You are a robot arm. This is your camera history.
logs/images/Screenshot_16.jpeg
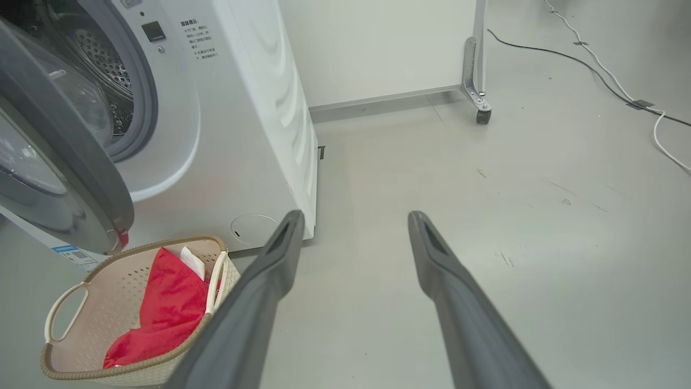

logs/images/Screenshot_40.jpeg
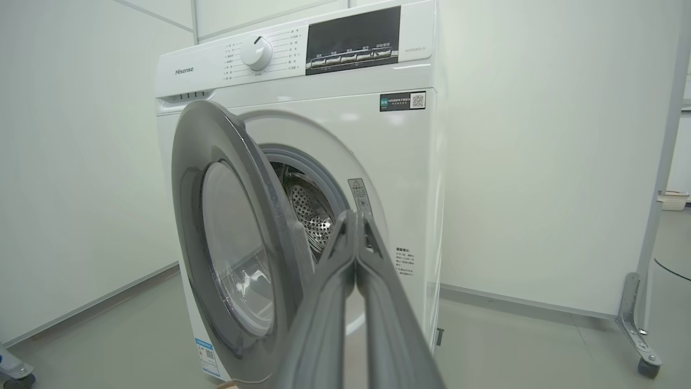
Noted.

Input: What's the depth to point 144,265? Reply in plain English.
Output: Point 144,265 sits 1013 mm from the camera.
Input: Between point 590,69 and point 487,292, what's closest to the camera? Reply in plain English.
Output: Between point 590,69 and point 487,292, the lens is nearest to point 590,69.
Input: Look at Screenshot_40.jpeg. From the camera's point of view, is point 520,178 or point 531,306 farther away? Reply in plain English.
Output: Of point 531,306 and point 520,178, the more distant from the viewpoint is point 531,306.
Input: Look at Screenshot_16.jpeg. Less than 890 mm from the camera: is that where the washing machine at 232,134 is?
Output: Yes.
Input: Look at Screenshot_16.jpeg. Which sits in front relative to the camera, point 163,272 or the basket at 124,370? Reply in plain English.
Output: Of point 163,272 and the basket at 124,370, the lower depth value goes to the basket at 124,370.
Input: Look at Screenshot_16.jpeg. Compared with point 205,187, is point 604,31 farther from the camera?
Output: Yes.
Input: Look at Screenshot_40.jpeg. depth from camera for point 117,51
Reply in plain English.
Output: From the lens, point 117,51 is about 837 mm away.
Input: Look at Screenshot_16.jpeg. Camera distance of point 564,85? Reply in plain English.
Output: Point 564,85 sits 943 mm from the camera.
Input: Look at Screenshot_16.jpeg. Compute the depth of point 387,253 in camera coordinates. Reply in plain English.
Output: Along the camera's viewing axis, point 387,253 is 549 mm out.
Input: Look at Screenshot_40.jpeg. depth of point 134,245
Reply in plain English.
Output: The distance from the camera to point 134,245 is 970 mm.
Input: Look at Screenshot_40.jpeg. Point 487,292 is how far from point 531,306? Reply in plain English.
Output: The distance from point 531,306 to point 487,292 is 193 mm.
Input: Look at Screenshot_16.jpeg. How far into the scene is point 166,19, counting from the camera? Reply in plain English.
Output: The camera is separated from point 166,19 by 295 mm.
